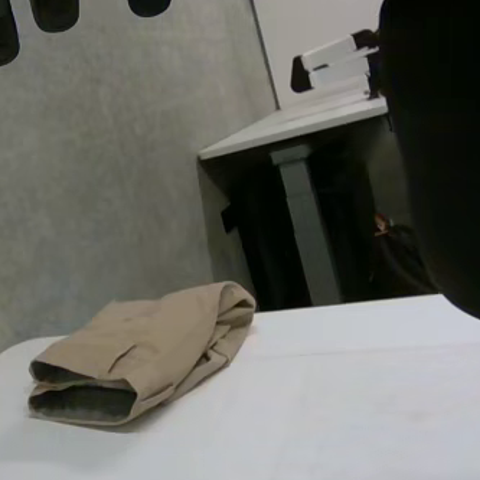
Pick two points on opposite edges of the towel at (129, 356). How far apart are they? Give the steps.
True span ≈ 28.7 cm
Edge pixels: (29, 406), (251, 298)
Span in pixels = sqrt((251 - 29)^2 + (406 - 298)^2) = 247 px
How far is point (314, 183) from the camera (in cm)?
172.6
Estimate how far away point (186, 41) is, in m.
1.722
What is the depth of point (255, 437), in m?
0.485
